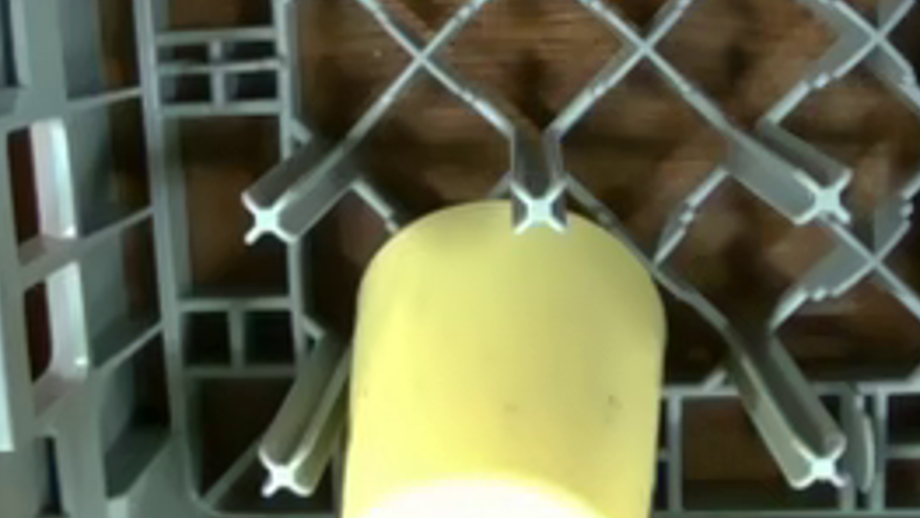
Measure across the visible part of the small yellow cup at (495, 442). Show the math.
Actual span ≈ 6.2 cm
Opposite edges: (347, 430), (654, 455)
Span in the image = √((654 − 347)² + (455 − 430)²) = 308 px
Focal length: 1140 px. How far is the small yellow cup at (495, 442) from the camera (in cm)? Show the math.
Distance = focal length × actual span ÷ span in the image = 1140 × 6.2 ÷ 308 = 22.9 cm
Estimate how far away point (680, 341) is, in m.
0.30
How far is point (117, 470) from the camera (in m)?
0.28
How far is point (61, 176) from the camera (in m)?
0.25
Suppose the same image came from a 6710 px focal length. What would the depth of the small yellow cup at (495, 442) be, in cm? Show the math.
Distance = focal length × actual span ÷ span in the image = 6710 × 6.2 ÷ 308 = 135.1 cm
